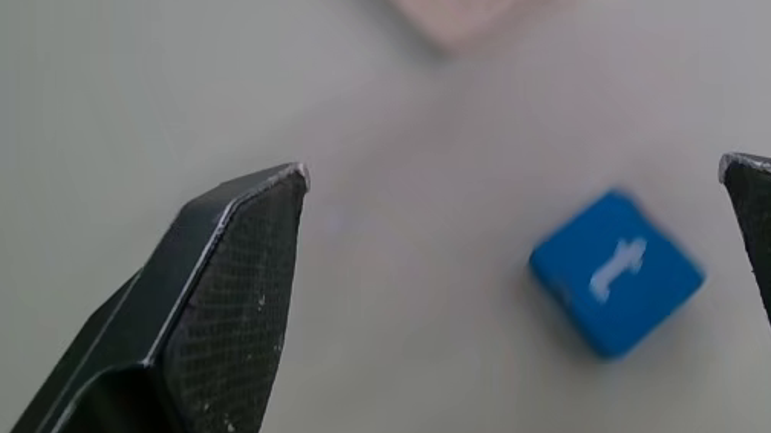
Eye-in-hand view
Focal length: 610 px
Q: Estimate the blue tile's real width, not how big it looks in the image. A rough figure will do.
A: About 0.03 m, judging by the image.
Q: Can you tell how far the blue tile is from the camera? A rough figure will do.
A: I'd estimate 0.13 m.
